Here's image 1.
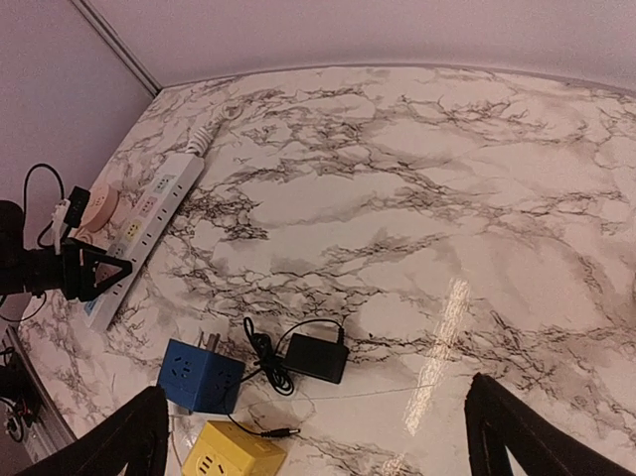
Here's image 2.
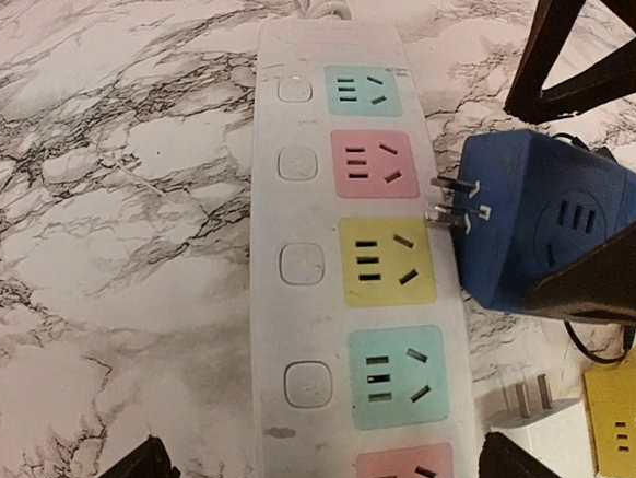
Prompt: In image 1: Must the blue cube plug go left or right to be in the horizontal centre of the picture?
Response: right

